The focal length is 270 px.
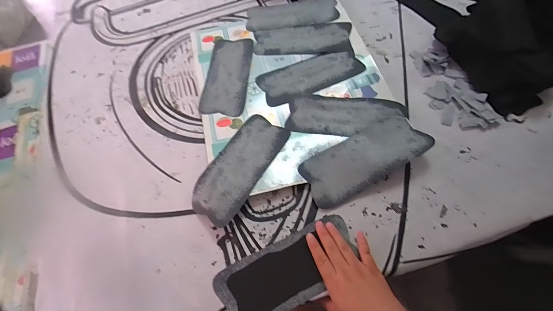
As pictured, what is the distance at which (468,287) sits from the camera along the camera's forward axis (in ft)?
3.82

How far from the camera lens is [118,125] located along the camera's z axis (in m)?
0.57

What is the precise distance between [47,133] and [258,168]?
0.47 metres

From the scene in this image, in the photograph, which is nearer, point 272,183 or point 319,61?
point 272,183

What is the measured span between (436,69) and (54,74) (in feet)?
2.95

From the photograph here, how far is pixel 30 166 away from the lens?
0.54m

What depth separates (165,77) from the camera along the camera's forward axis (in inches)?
24.93

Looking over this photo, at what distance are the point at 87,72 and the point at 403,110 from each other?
735 mm

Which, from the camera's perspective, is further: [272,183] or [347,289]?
[272,183]

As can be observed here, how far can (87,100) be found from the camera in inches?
23.98

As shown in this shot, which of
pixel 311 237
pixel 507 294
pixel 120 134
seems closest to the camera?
pixel 311 237

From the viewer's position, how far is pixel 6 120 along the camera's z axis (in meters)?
0.61

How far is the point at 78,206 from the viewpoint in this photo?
0.50 meters

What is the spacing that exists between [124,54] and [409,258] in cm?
77.0

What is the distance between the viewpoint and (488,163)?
1.585 ft

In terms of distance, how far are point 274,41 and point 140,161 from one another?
1.366 ft

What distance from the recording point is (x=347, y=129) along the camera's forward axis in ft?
1.72

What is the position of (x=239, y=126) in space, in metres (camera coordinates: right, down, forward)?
(-0.075, -0.059, 0.547)

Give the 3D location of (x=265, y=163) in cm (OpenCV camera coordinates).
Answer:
(-2.1, 1.6, 49.7)

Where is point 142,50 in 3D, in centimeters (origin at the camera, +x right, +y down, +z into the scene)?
(-34.2, -26.7, 68.0)

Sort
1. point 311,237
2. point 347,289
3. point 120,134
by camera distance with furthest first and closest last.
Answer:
point 120,134 > point 311,237 > point 347,289

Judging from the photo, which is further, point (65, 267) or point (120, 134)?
point (120, 134)

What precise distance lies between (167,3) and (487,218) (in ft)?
2.99
